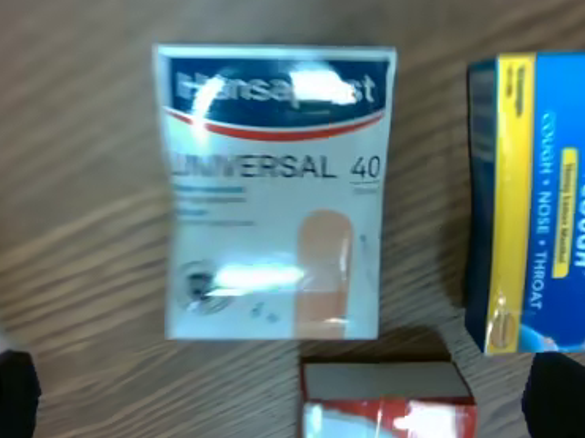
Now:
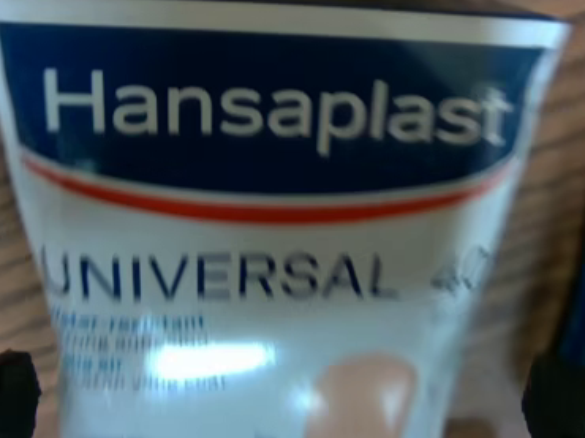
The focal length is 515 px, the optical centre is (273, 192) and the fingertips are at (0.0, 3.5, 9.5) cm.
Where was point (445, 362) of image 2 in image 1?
[369, 223]
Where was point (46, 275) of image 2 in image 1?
[174, 166]
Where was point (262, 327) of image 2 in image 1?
[272, 193]
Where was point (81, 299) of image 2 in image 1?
[188, 177]
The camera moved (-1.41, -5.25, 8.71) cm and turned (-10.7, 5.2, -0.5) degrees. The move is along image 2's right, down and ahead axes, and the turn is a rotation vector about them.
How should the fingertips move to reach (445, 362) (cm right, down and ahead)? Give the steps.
Match in image 1: (369, 223)
Lens distortion: small
Without the rotation = (369, 223) rotated by (10.7, -5.2, 0.5) degrees = (322, 127)
Disparity in y = 127 - 362 = -235 px
Pixels from centre = 127 - 192 = -65 px
Depth = (focal length * move down - pixels from centre * move ahead) / disparity = (515 * (-5.25) - (-65) * 8.71) / (-235) = (-2703.75 - (-566.15)) / (-235) = -2137.6 / (-235) = 9.1 cm
Right of the camera = (x - centre x) * depth / focal length = (445 - 273) * 9.1 / 515 = 3.0 cm
Down from the camera = (y - centre y) * depth / focal length = (362 - 192) * 9.1 / 515 = 3.0 cm
Offset = (right, down, depth) - fingertips = (3.0, 3.0, 9.1) - (0.0, 3.5, 9.5) = (3.0, -0.5, -0.4) cm
If I closed now, would that point be between the fingertips? maybe
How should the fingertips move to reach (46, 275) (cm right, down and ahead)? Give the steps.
Match in image 1: (174, 166)
Lens distortion: small
Without the rotation = (174, 166) rotated by (10.7, -5.2, 0.5) degrees = (122, 65)
Disparity in y = 65 - 275 = -210 px
Pixels from centre = 65 - 192 = -127 px
Depth = (focal length * move down - pixels from centre * move ahead) / disparity = (515 * (-5.25) - (-127) * 8.71) / (-210) = (-2703.75 - (-1106.17)) / (-210) = -1597.58 / (-210) = 7.6 cm
Right of the camera = (x - centre x) * depth / focal length = (46 - 273) * 7.6 / 515 = -3.3 cm
Down from the camera = (y - centre y) * depth / focal length = (275 - 192) * 7.6 / 515 = 1.2 cm
Offset = (right, down, depth) - fingertips = (-3.3, 1.2, 7.6) - (0.0, 3.5, 9.5) = (-3.3, -2.3, -1.9) cm
If I closed now, would that point be between the fingertips? no
